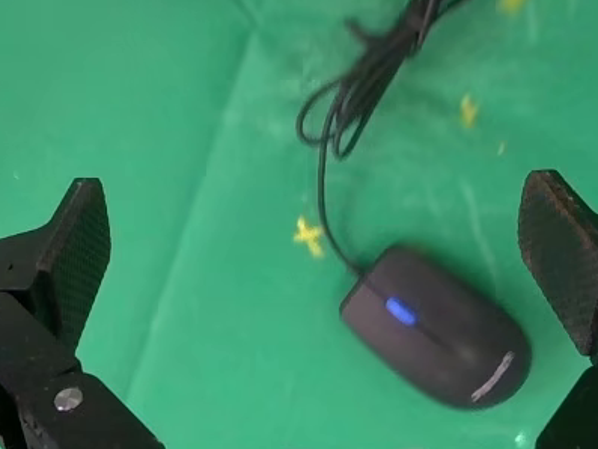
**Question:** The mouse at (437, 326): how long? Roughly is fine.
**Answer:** about 101 millimeters

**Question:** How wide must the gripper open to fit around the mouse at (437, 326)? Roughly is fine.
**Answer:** about 56 millimeters

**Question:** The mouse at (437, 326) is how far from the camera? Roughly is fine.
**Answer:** about 321 millimeters

